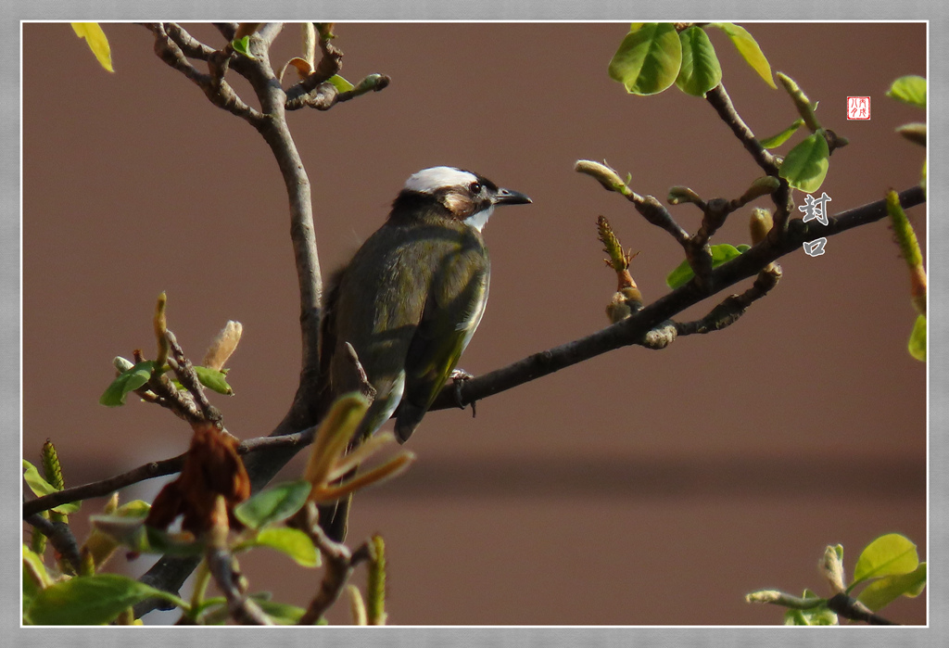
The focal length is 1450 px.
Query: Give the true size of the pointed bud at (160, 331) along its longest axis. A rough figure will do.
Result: 3 cm
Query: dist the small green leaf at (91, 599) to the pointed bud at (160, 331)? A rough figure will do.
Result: 12 cm
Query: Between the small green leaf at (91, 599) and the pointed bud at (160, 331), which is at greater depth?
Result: the pointed bud
